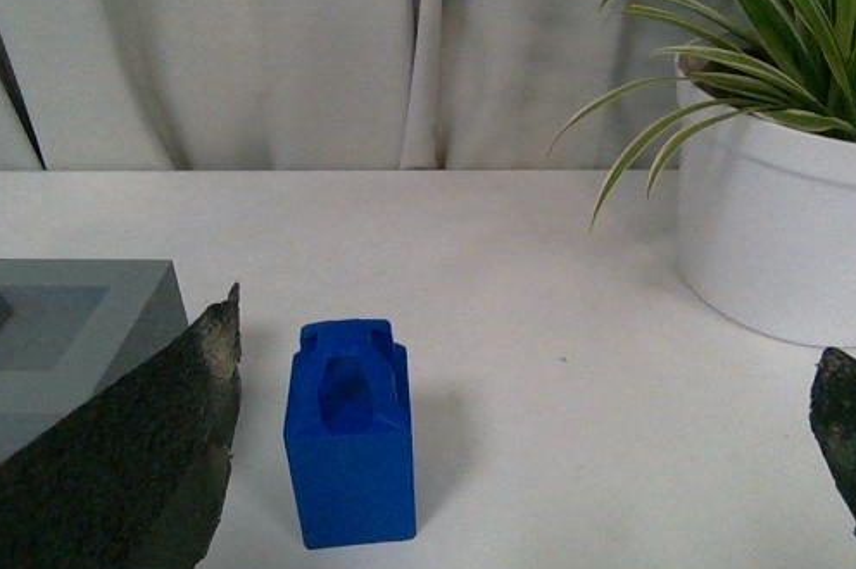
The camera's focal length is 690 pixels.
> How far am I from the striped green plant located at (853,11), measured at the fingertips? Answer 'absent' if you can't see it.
It measures 33.5 cm.
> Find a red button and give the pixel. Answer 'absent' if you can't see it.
absent
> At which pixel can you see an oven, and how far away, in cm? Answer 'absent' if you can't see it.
absent
